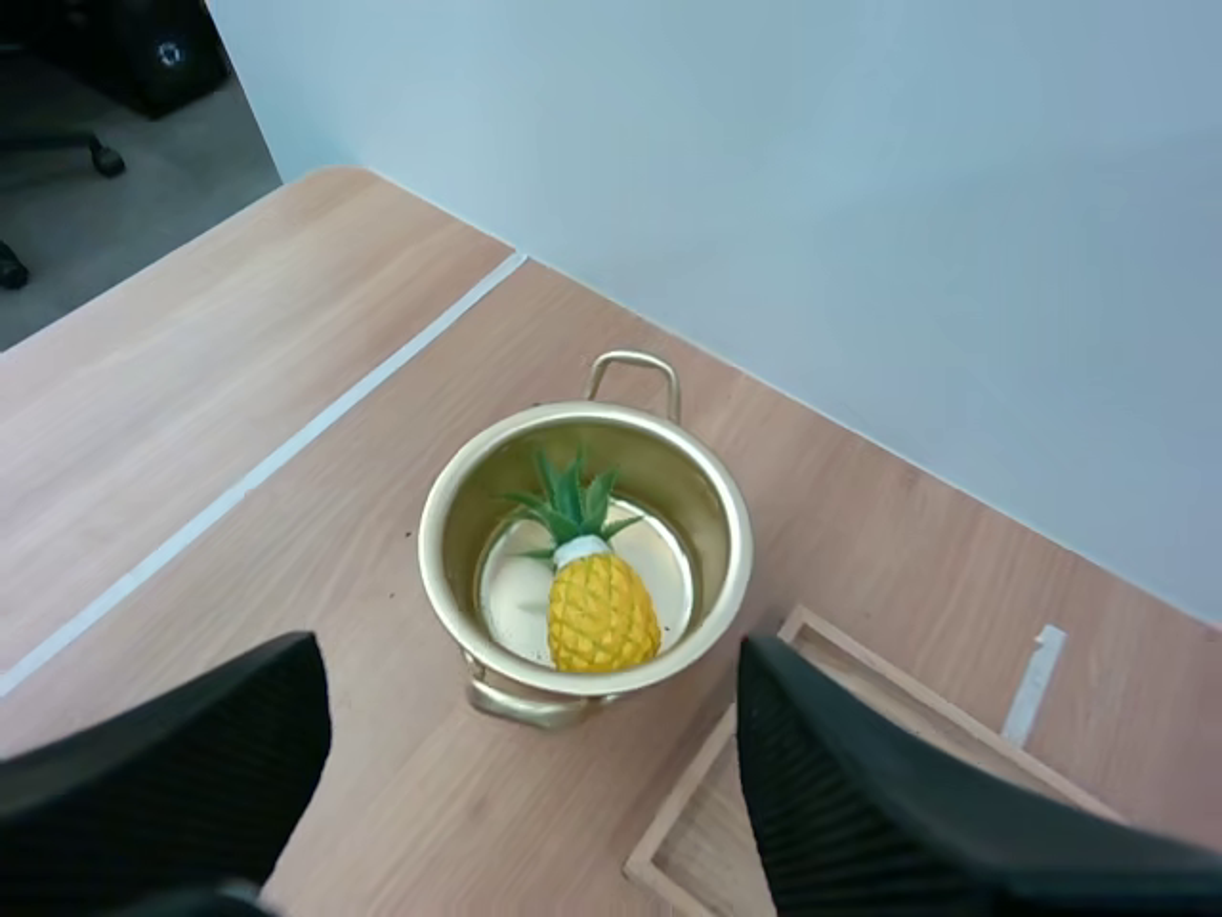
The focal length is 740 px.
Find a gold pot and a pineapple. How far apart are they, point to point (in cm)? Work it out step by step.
Gold pot: pixel (694, 545), depth ≈ 42.4 cm
Pineapple: pixel (600, 606), depth ≈ 35.9 cm
Gap across the image ≈ 5.7 cm
Depth gap = 42.4 − 35.9 = 6.5 cm
Total distance = √(gap across the image² + depth gap²) = √(5.7² + 6.5²) = 8.6 cm
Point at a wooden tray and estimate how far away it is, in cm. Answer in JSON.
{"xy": [697, 858], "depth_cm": 34.3}
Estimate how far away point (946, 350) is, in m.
0.41
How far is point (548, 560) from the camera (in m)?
0.43
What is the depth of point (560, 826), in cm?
35.6
